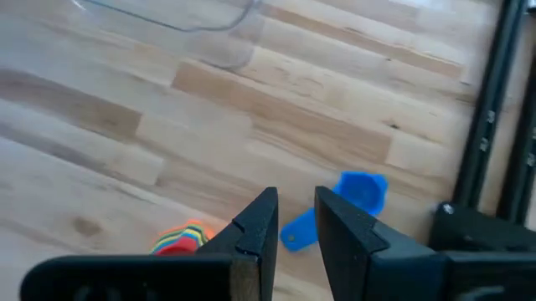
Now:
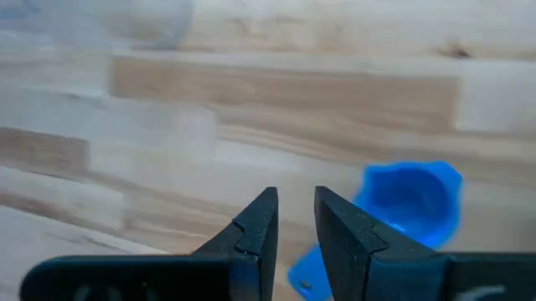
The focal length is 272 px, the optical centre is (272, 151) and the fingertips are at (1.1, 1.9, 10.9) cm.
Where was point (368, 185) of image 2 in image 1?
[343, 181]
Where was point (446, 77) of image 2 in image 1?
[385, 136]
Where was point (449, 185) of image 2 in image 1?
[382, 188]
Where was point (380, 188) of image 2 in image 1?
[348, 184]
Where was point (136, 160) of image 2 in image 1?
[183, 137]
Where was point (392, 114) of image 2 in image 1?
[357, 148]
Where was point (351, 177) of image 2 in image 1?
[332, 178]
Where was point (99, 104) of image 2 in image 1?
[161, 90]
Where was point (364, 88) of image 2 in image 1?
[345, 130]
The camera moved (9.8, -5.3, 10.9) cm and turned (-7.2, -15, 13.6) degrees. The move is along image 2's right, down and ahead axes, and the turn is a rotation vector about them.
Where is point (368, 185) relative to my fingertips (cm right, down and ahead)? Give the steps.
In image 1: (343, 181)
Lens distortion: small
Without the rotation = (343, 181) rotated by (7.2, 15, -13.6) degrees = (427, 120)
Disparity in y = 120 − 185 = -65 px
Pixels from centre = 120 − 151 = -31 px
Depth = (focal length × move down − pixels from centre × move ahead) / disparity = (272 × (-5.3) − (-31) × 10.9) / (-65) = (-1441.6 − (-337.9)) / (-65) = -1103.7 / (-65) = 17.0 cm
Right of the camera = (x − centre x) × depth / focal length = (368 − 272) × 17.0 / 272 = 6.0 cm
Down from the camera = (y − centre y) × depth / focal length = (185 − 151) × 17.0 / 272 = 2.1 cm
From the fingertips = (right, down, depth) − fingertips = (6.0, 2.1, 17.0) − (1.1, 1.9, 10.9) = (4.9, 0.2, 6.1) cm
Between the fingers? no
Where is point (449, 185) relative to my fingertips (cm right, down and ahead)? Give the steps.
In image 1: (382, 188)
Lens distortion: small
Without the rotation = (382, 188) rotated by (7.2, 15, -13.6) degrees = (479, 116)
Disparity in y = 116 − 185 = -69 px
Pixels from centre = 116 − 151 = -35 px
Depth = (focal length × move down − pixels from centre × move ahead) / disparity = (272 × (-5.3) − (-35) × 10.9) / (-69) = (-1441.6 − (-381.5)) / (-69) = -1060.1 / (-69) = 15.4 cm
Right of the camera = (x − centre x) × depth / focal length = (449 − 272) × 15.4 / 272 = 10.0 cm
Down from the camera = (y − centre y) × depth / focal length = (185 − 151) × 15.4 / 272 = 1.9 cm
From the fingertips = (right, down, depth) − fingertips = (10.0, 1.9, 15.4) − (1.1, 1.9, 10.9) = (8.9, 0.0, 4.5) cm
Between the fingers? no
